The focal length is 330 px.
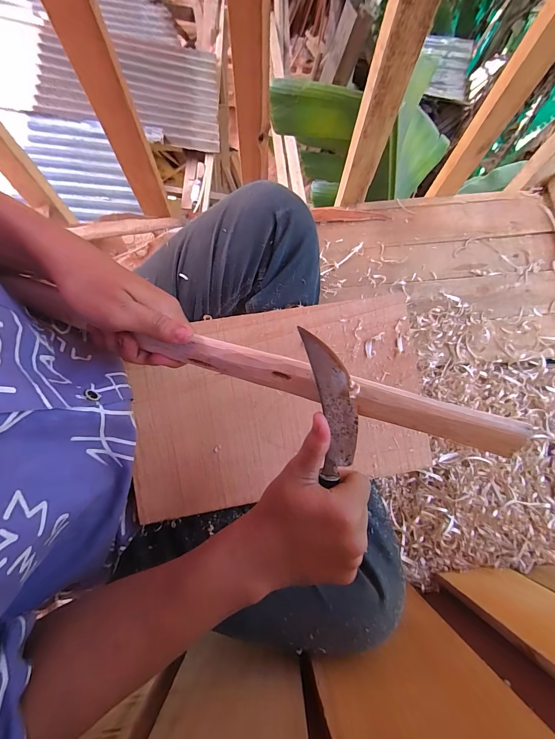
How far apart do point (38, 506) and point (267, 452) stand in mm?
205

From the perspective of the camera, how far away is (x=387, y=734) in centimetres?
24.5

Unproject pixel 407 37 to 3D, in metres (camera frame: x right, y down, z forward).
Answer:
(0.168, -0.430, 0.423)

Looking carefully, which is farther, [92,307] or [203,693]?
[203,693]

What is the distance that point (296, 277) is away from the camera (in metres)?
0.377

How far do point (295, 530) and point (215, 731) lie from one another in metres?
0.204

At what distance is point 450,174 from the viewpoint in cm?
65.6

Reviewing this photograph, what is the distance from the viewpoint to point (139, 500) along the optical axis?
1.122ft

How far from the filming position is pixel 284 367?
0.233 m

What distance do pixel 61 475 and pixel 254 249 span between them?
27.1 cm

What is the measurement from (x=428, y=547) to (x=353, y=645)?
0.894 feet

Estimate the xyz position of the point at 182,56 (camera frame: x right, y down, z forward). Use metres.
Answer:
(-0.592, -1.962, 2.047)

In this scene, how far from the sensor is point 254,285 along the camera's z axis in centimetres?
36.4

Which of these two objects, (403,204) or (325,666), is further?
(403,204)

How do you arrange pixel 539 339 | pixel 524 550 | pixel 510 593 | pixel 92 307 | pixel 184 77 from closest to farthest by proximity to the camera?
pixel 92 307, pixel 510 593, pixel 524 550, pixel 539 339, pixel 184 77

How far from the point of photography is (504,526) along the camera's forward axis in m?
0.526

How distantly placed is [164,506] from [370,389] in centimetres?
25.7

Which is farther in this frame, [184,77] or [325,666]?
[184,77]

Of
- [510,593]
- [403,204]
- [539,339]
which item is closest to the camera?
[510,593]

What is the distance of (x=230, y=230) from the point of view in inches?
13.92

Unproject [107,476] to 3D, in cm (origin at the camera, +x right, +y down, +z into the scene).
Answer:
(-15.5, 9.8, 29.8)

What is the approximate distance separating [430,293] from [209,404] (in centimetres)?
51.8

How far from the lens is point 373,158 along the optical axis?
59.0 centimetres
